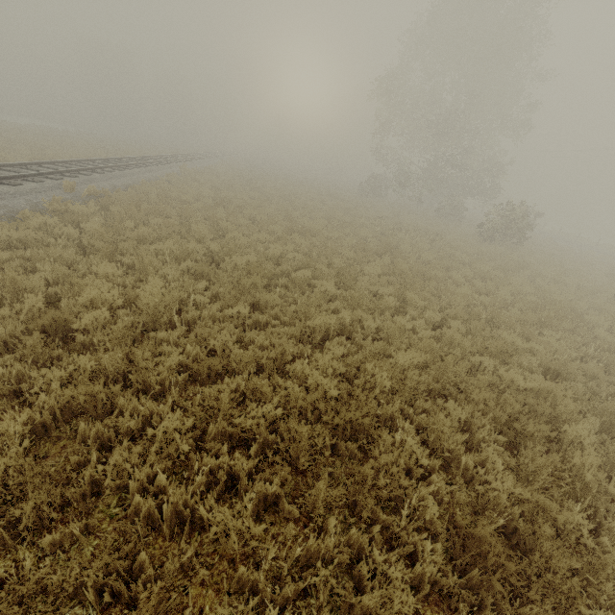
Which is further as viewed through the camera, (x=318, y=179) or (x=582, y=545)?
(x=318, y=179)

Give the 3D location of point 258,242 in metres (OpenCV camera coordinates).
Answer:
(-1.79, -2.39, 11.32)

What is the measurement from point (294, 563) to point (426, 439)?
2.55 m

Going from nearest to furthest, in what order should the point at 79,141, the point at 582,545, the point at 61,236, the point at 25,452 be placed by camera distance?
the point at 25,452
the point at 582,545
the point at 61,236
the point at 79,141

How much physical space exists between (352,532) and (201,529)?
153cm

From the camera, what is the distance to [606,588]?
9.90ft

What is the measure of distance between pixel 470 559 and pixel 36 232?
1047 centimetres

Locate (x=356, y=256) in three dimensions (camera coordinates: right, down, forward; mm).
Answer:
(1796, -1903, 11383)

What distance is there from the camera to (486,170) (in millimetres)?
27766

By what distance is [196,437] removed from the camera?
3906mm

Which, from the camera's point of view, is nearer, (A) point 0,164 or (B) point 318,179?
(A) point 0,164

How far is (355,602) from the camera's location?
264 cm

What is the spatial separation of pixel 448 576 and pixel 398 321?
4.92 meters

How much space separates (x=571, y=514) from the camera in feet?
12.3

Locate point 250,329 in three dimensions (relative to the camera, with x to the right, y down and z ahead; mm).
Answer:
(-1221, 462, 6566)

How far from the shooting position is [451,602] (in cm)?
297

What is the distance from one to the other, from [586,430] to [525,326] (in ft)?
13.1

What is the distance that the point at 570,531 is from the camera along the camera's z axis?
3.70 m

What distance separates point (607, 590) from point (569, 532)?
746mm

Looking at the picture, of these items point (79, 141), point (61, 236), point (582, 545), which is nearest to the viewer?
point (582, 545)

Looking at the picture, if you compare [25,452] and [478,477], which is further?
[478,477]

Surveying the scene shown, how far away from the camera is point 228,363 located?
17.3ft

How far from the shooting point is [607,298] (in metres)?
13.0
